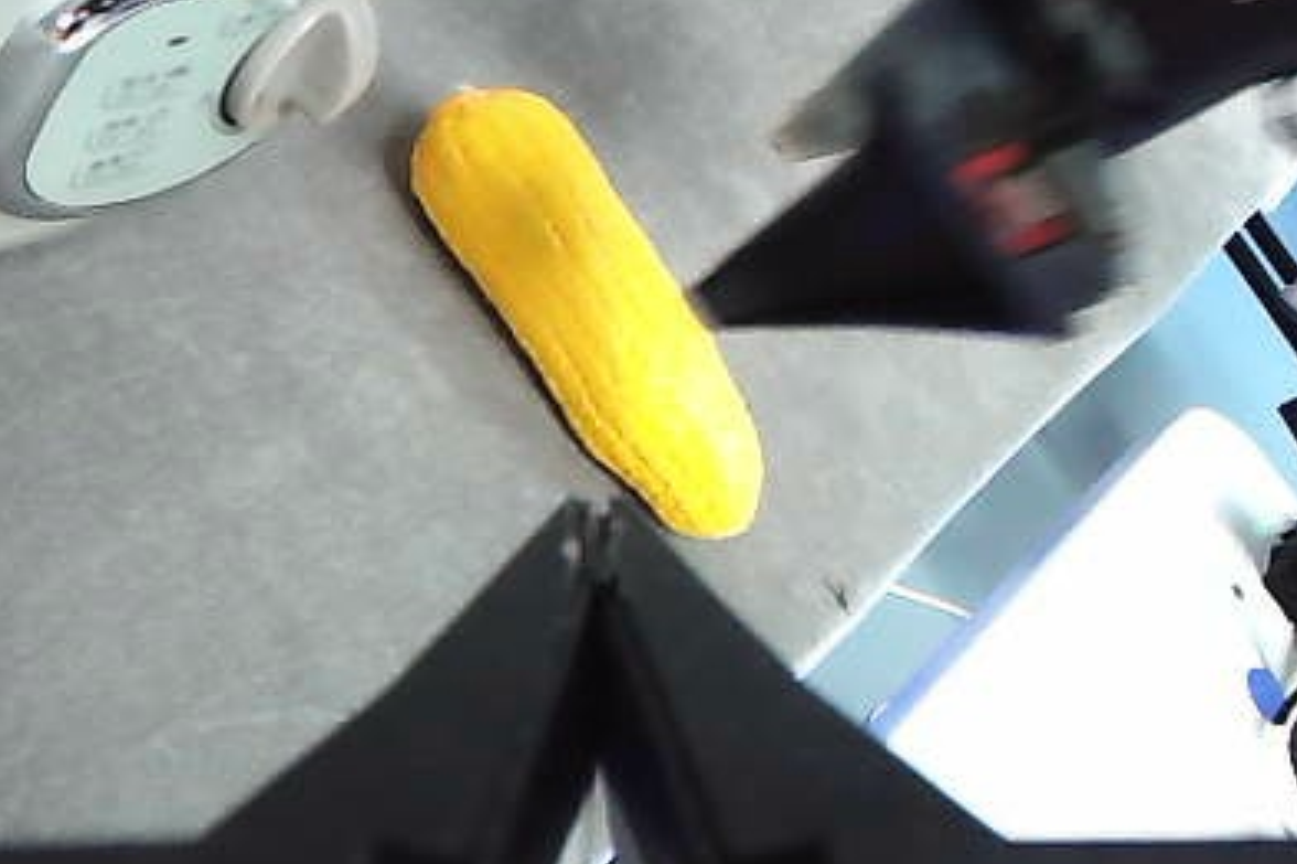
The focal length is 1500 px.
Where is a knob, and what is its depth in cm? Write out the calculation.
Pixel: (309, 71)
Opposite edges: (241, 128), (373, 12)
Span in the image = sqrt((373 - 241)**2 + (128 - 12)**2) = 176 px
True span ~ 3.6 cm
Depth = focal length * true span / span in the image = 1500 * 3.6 / 176 = 30.7 cm
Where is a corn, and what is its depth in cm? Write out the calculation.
Pixel: (514, 193)
Opposite edges: (452, 97), (740, 529)
Span in the image = sqrt((740 - 452)**2 + (529 - 97)**2) = 519 px
True span ~ 13.7 cm
Depth = focal length * true span / span in the image = 1500 * 13.7 / 519 = 39.6 cm
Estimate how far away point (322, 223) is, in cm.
38.5
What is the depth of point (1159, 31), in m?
0.285
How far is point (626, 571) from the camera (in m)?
0.113
